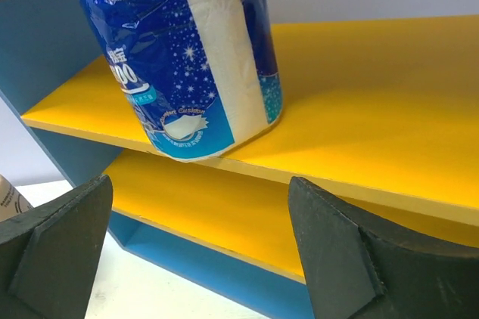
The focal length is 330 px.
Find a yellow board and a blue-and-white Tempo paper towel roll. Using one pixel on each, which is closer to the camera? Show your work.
Yellow board: pixel (401, 130), depth: about 19.1 cm
Blue-and-white Tempo paper towel roll: pixel (178, 18), depth: about 16.2 cm
Compare the depths: 16.2 < 19.1
Answer: blue-and-white Tempo paper towel roll
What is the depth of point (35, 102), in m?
0.37
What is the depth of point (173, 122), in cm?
19.9
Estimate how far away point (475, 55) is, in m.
0.22
